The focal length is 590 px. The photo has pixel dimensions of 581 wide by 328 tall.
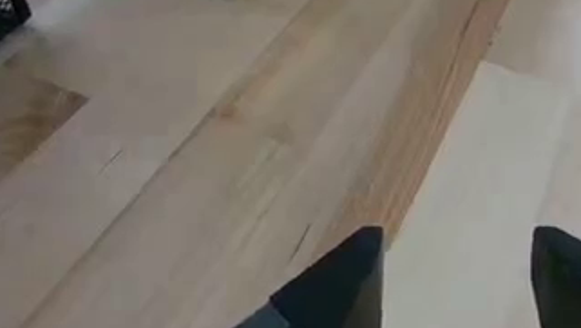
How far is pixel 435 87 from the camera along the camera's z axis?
0.257m

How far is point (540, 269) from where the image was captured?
9.4 centimetres

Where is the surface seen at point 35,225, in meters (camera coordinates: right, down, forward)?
(-0.086, 0.021, 0.223)

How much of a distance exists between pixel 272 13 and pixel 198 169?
9.9 centimetres

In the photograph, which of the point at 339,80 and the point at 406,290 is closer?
the point at 406,290

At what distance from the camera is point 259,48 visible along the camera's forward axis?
27.7cm

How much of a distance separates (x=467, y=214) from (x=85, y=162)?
146mm

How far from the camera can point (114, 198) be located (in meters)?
0.228

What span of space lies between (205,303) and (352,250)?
117 mm

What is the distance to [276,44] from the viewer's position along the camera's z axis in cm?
27.9

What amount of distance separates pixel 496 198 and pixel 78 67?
0.610 ft

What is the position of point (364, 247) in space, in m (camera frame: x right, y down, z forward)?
(0.012, 0.013, 0.094)

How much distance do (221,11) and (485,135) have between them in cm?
14.2

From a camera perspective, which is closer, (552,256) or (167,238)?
(552,256)

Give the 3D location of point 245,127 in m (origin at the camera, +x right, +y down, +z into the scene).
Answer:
(-0.017, -0.015, 0.247)

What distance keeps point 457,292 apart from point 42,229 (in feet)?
0.474

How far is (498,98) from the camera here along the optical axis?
9.88 inches

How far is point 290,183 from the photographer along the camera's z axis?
228 mm

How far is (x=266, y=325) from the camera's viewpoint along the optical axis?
70 millimetres

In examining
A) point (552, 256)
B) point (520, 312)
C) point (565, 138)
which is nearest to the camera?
point (552, 256)

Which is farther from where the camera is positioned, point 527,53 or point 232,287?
point 527,53

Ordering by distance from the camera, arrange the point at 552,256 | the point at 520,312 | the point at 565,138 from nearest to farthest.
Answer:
the point at 552,256 → the point at 520,312 → the point at 565,138

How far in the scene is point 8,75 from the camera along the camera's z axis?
27.2 cm
